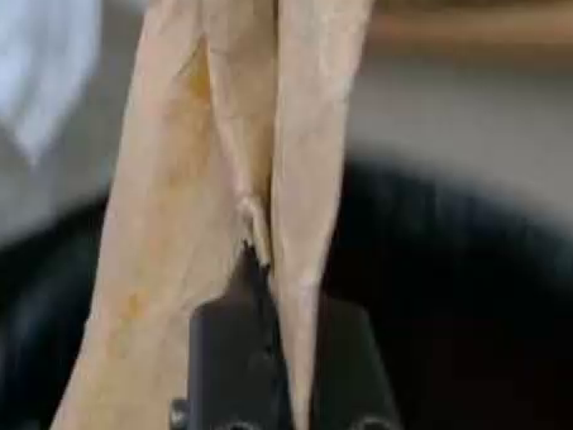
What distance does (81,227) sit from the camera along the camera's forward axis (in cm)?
62.2

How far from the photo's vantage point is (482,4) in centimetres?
48.7

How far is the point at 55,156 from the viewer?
49.1 cm

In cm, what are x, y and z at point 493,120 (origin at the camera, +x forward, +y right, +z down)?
(44.5, 13.9, -4.7)

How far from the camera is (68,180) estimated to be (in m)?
0.52

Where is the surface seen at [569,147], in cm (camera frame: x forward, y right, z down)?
(41.7, 17.8, -3.1)

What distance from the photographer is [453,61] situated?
0.45m

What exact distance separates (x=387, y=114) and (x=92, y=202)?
30.5cm

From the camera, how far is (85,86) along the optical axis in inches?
18.09

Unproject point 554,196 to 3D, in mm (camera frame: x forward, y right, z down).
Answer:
(431, 175, -8)

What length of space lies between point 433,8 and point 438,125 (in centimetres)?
7.1

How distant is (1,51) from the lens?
1.476 feet

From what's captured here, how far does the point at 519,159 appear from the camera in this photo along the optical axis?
1.447 feet

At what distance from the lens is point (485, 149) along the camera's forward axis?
455mm

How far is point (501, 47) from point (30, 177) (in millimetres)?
365

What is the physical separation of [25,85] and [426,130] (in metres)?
0.30
